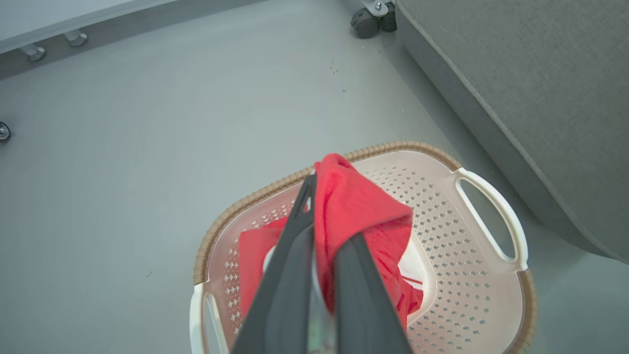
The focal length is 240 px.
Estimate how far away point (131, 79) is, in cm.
46.0
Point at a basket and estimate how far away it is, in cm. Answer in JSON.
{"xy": [474, 317], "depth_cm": 26.4}
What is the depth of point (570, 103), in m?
0.257
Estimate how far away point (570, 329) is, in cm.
35.1
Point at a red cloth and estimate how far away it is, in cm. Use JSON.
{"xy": [357, 208], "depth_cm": 8.3}
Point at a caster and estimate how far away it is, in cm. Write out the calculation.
Pixel: (365, 23)
Endpoints: (353, 16), (375, 33)
Span in pixels = √((375 - 353)² + (33 - 16)²) = 28 px
True span ≈ 6.3 cm
Depth = focal length × true span / span in pixels = 240 × 6.3 / 28 = 54.0 cm
